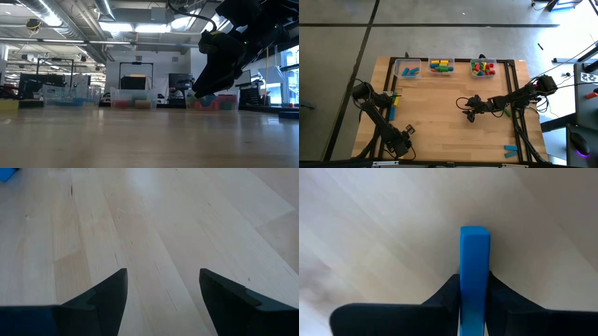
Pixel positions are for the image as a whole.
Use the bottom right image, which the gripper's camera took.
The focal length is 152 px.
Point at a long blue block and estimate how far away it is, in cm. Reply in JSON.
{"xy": [475, 252], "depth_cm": 7.0}
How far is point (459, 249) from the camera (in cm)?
10.6
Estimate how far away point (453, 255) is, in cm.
10.7
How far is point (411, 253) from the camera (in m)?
0.11
